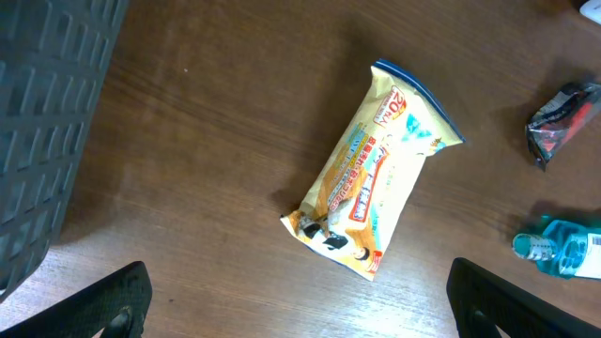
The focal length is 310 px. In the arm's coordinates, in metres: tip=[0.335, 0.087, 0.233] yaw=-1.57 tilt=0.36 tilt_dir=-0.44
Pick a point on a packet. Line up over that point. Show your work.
Packet: pixel (401, 128)
Going straight down, the gripper lands at: (266, 170)
Error right in the image ~ 0.135 m
Error up in the image ~ 0.047 m
Image right, in the arm's axes = (cos(yaw), sin(yaw)) = (cos(-1.57), sin(-1.57)) = (0.001, -1.000)
Image up, in the arm's axes = (-sin(yaw), cos(yaw)) = (1.000, 0.001)
Move = error right * image right + error up * image up = 0.135 * (0.001, -1.000) + 0.047 * (1.000, 0.001) = (0.047, -0.135) m
New position = tip + move = (0.335, 0.087) + (0.047, -0.135) = (0.382, -0.048) m
Distance to move = sqrt(0.047**2 + (-0.135)**2) = 0.143 m
Lined up before the move (within 0.02 m)? 0.143 >= 0.02, so no
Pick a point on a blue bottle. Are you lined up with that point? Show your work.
Blue bottle: pixel (564, 250)
Going straight down, the gripper lands at: (266, 170)
Error right in the image ~ 0.359 m
Error up in the image ~ -0.098 m
Image right, in the arm's axes = (cos(yaw), sin(yaw)) = (cos(-1.57), sin(-1.57)) = (0.001, -1.000)
Image up, in the arm's axes = (-sin(yaw), cos(yaw)) = (1.000, 0.001)
Move = error right * image right + error up * image up = 0.359 * (0.001, -1.000) + (-0.098) * (1.000, 0.001) = (-0.098, -0.359) m
New position = tip + move = (0.335, 0.087) + (-0.098, -0.359) = (0.237, -0.272) m
Distance to move = sqrt((-0.098)**2 + (-0.359)**2) = 0.372 m
Lined up (within 0.02 m)? 0.372 >= 0.02, so no
